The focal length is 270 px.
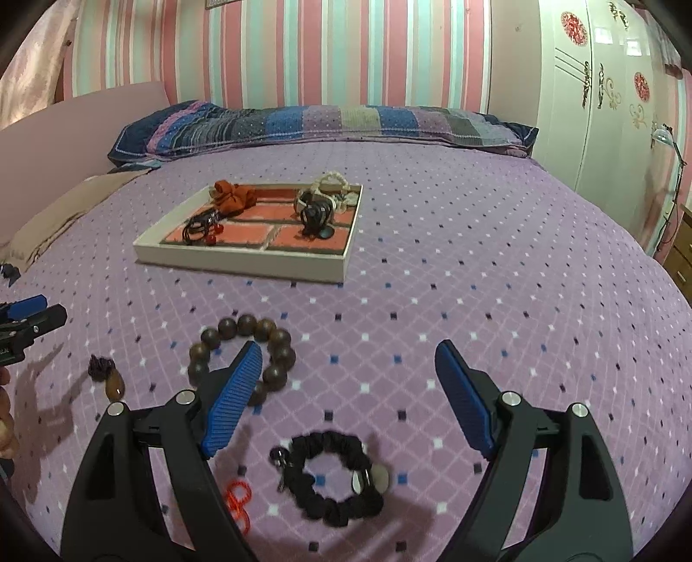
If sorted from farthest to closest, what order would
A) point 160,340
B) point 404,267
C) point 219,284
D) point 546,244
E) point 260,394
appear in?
point 546,244 > point 404,267 > point 219,284 > point 160,340 > point 260,394

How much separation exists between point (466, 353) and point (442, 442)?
0.291 ft

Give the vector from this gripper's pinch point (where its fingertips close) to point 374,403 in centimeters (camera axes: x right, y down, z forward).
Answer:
(2.1, 5.9, 5.3)

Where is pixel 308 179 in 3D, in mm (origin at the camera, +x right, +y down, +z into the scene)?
(-83, -219, 579)

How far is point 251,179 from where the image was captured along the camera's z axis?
0.605 m

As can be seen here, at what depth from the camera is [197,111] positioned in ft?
4.007

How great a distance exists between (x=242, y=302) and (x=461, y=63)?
6.222ft

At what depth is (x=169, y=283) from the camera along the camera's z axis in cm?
29.3

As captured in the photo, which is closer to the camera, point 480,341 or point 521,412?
point 521,412

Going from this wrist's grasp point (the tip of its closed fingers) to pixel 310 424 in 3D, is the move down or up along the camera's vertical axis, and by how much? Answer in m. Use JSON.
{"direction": "down", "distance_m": 0.069}

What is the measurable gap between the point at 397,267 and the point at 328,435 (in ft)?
0.729

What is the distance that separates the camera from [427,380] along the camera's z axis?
196 mm

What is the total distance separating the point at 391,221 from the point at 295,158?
50.8 cm

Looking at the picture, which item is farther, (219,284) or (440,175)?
(440,175)

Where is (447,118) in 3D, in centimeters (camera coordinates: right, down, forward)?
(48.4, -73.9, 103.4)

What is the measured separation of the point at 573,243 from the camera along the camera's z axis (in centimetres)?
38.2

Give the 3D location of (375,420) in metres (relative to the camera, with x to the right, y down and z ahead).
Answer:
(0.022, 0.104, 0.171)

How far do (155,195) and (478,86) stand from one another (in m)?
1.896

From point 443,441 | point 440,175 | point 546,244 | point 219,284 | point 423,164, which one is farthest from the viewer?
point 423,164

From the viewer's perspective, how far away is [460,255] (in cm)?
34.5

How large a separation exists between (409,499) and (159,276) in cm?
37.7

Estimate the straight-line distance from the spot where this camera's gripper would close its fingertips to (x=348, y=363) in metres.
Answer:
0.090

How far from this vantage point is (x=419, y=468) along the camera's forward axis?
138 millimetres

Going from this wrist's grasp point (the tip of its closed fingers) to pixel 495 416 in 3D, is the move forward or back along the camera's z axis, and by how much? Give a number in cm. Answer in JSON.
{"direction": "back", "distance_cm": 6.5}

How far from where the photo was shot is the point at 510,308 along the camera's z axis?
0.854 ft

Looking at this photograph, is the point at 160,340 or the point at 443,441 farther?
the point at 160,340

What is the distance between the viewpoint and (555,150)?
0.966 m
